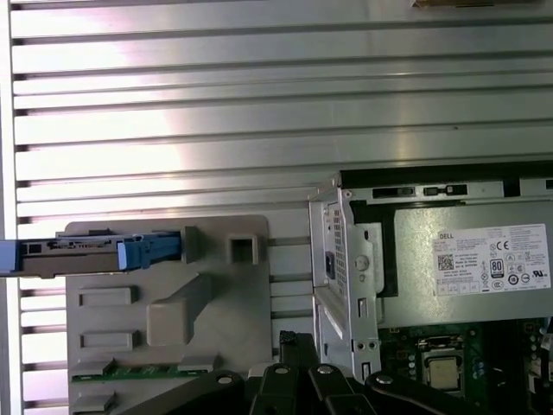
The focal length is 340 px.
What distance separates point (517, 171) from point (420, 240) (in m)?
0.074

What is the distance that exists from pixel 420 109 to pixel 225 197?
24.2 cm

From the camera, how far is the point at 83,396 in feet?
1.162

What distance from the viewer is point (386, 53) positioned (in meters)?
0.385

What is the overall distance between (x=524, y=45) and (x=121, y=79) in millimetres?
461

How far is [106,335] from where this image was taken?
354 mm

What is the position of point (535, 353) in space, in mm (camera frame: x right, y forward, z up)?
(269, 351, -147)

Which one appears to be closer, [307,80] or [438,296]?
[438,296]

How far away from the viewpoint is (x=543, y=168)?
0.700ft

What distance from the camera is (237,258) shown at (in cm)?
34.9

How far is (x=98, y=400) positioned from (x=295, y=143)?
1.115 ft

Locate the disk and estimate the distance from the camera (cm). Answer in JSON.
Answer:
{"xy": [104, 252], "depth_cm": 21.8}

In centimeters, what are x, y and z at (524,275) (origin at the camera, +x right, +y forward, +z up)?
(16.2, 22.1, -4.2)

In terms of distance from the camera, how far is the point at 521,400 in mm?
356

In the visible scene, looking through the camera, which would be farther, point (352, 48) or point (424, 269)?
point (352, 48)

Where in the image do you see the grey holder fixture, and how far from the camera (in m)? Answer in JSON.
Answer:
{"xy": [163, 311], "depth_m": 0.228}

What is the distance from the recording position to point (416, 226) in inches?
8.65

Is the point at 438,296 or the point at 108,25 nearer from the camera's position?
the point at 438,296

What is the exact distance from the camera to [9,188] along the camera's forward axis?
0.372 metres
